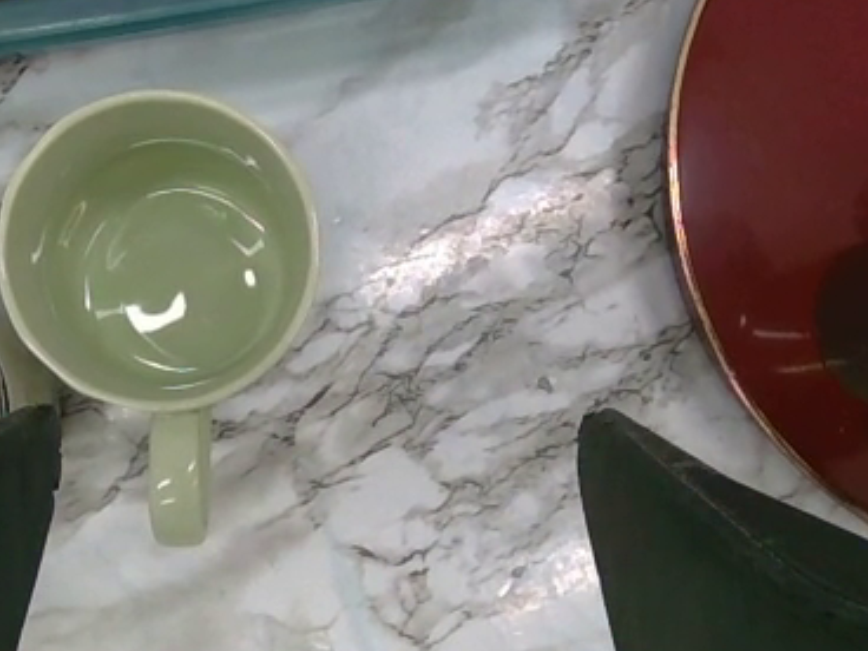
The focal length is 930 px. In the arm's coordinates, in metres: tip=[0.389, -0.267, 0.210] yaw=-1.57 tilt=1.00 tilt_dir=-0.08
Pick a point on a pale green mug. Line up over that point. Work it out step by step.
Pale green mug: pixel (156, 222)
Where the gripper would land: (276, 430)
Offset right in the image ≈ -0.044 m
Offset up in the image ≈ 0.075 m
Image right, in the arm's axes = (cos(yaw), sin(yaw)) = (cos(-1.57), sin(-1.57)) = (0.001, -1.000)
Image up, in the arm's axes = (-sin(yaw), cos(yaw)) = (1.000, 0.001)
Move = offset right · image right + offset up · image up = -0.044 · (0.001, -1.000) + 0.075 · (1.000, 0.001) = (0.075, 0.044) m
New position = tip + move = (0.389, -0.267) + (0.075, 0.044) = (0.464, -0.223) m
Distance to move = √(0.075² + 0.044²) = 0.087 m
Lined up already (within 0.02 m)? 0.087 ≥ 0.02, so no
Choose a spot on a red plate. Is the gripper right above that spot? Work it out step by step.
Red plate: pixel (859, 15)
Where the gripper would land: (276, 430)
Offset right in the image ≈ 0.234 m
Offset up in the image ≈ 0.165 m
Image right, in the arm's axes = (cos(yaw), sin(yaw)) = (cos(-1.57), sin(-1.57)) = (0.001, -1.000)
Image up, in the arm's axes = (-sin(yaw), cos(yaw)) = (1.000, 0.001)
Move = offset right · image right + offset up · image up = 0.234 · (0.001, -1.000) + 0.165 · (1.000, 0.001) = (0.165, -0.234) m
New position = tip + move = (0.389, -0.267) + (0.165, -0.234) = (0.554, -0.501) m
Distance to move = √(0.165² + (-0.234)²) = 0.286 m
Lined up (within 0.02 m)? 0.286 ≥ 0.02, so no
